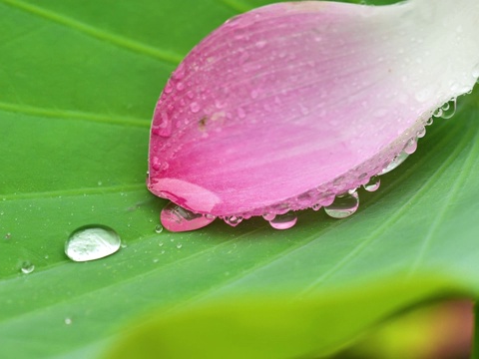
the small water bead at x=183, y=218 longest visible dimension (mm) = 11
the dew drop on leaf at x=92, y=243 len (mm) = 11
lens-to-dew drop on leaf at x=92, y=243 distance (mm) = 219
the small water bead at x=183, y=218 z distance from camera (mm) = 221
